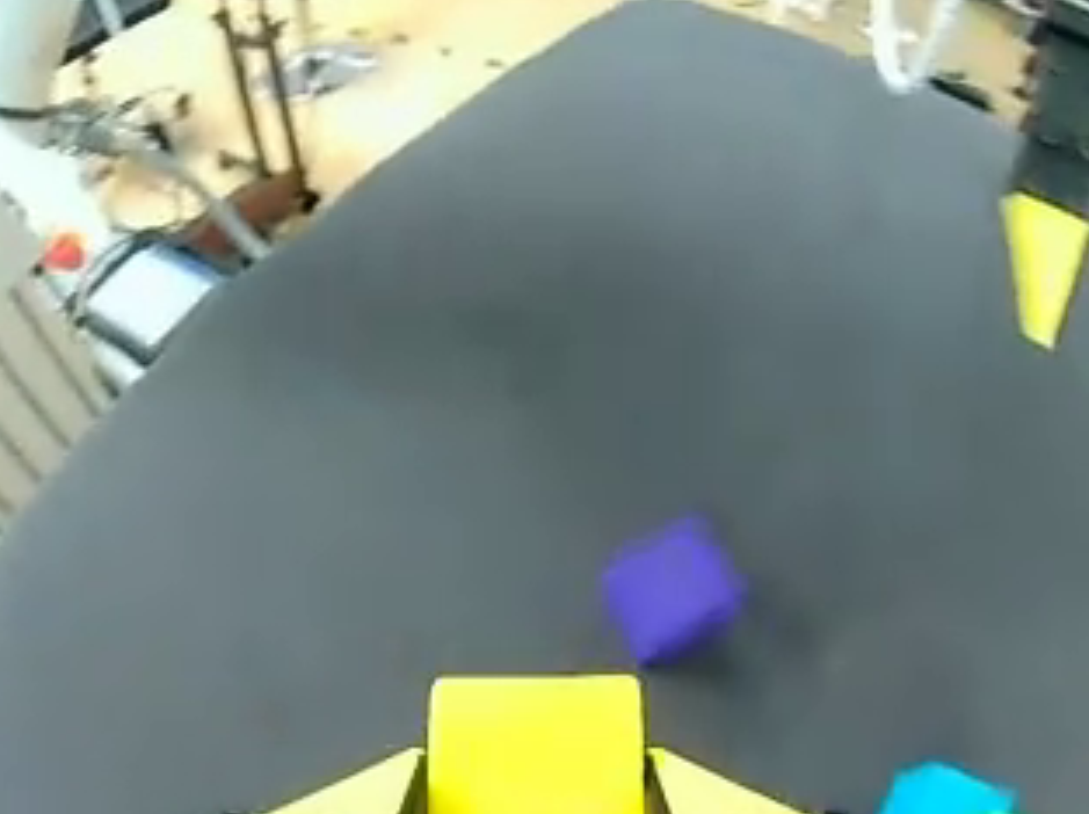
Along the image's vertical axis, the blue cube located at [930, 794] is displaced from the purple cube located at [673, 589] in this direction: down.
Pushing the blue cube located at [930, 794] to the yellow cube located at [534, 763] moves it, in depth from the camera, closer
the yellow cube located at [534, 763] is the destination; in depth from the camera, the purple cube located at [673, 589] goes closer
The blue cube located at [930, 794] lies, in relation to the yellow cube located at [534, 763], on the right side of it in the image.
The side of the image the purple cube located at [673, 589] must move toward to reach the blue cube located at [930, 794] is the right.
